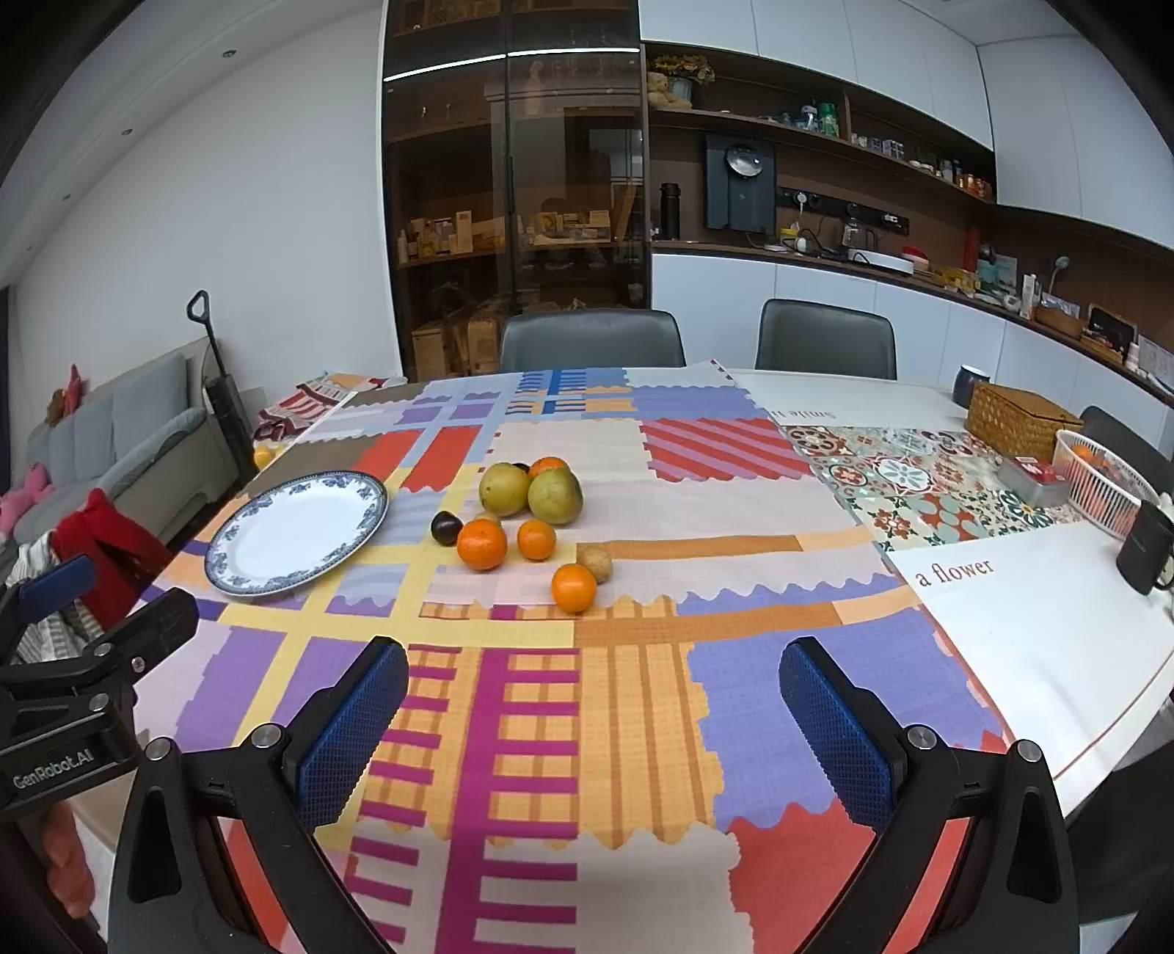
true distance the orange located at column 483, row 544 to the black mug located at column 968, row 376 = 101cm
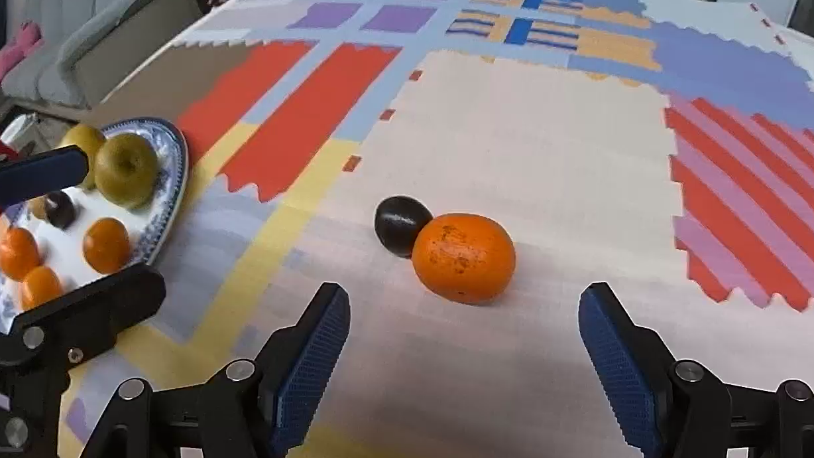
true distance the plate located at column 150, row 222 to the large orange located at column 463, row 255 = 19cm
